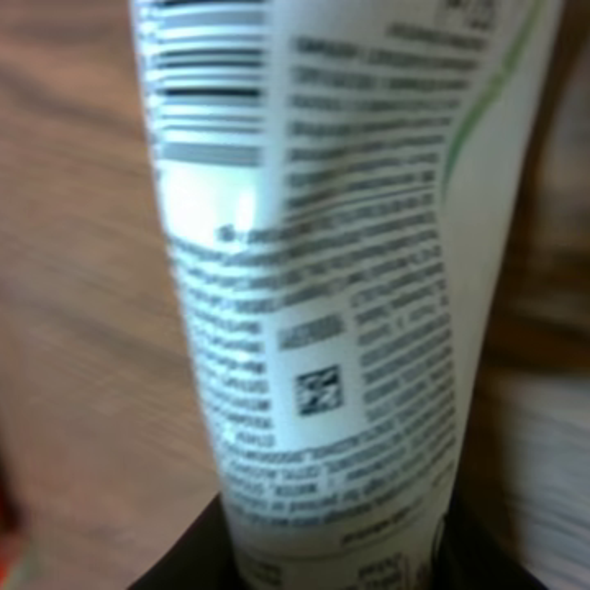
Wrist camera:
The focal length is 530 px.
Q: by how far is the white tube seen at x=341, y=107 above or below the gripper axis in the wrist cam image
No need to be exact.
A: 7 cm up
